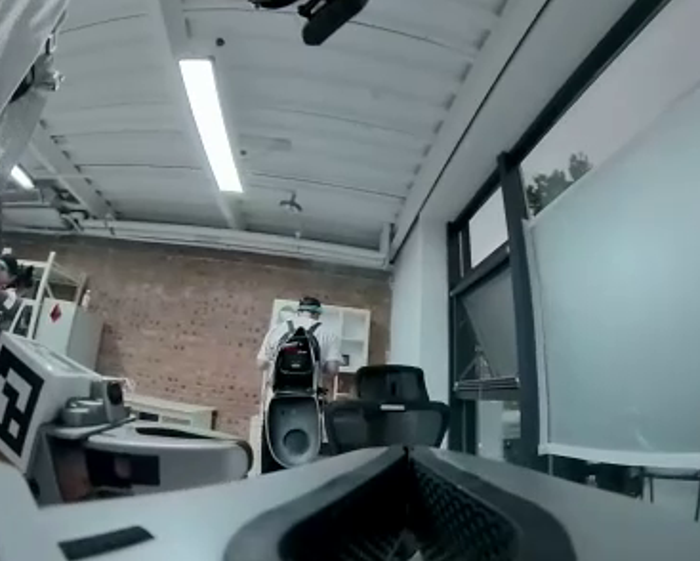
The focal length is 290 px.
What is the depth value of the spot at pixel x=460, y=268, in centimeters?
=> 241.6
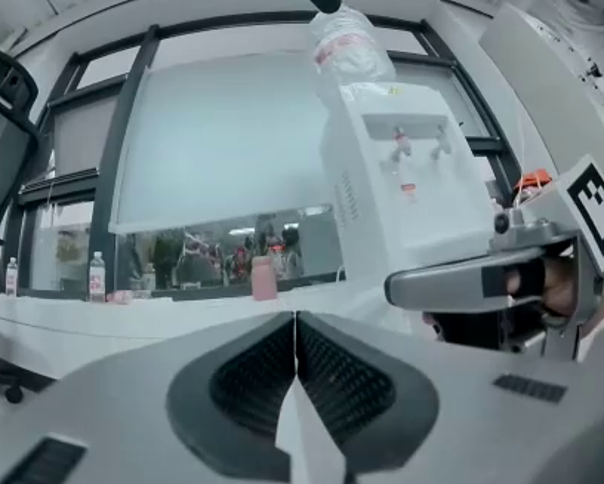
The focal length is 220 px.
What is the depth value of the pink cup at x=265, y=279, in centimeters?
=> 69.3
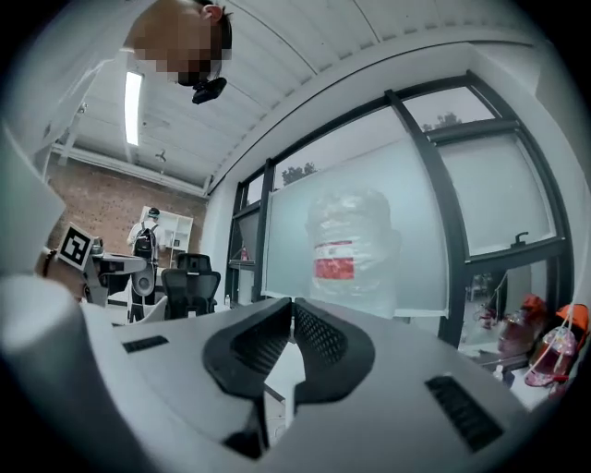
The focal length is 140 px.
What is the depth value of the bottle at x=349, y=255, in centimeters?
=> 33.8
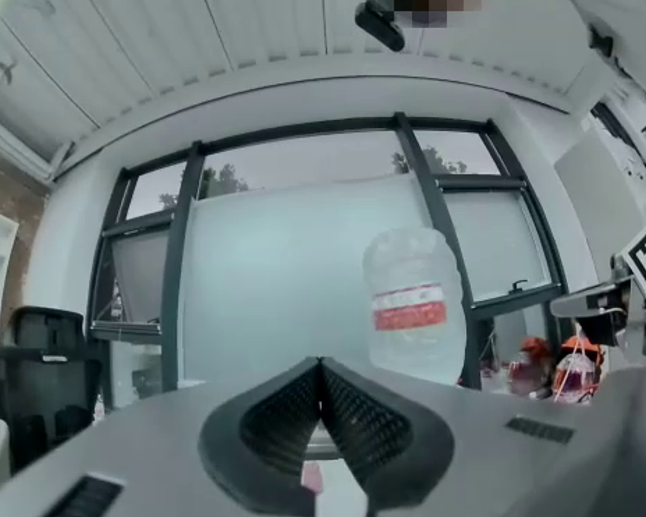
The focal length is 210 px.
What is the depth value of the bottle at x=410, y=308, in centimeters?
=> 50.0
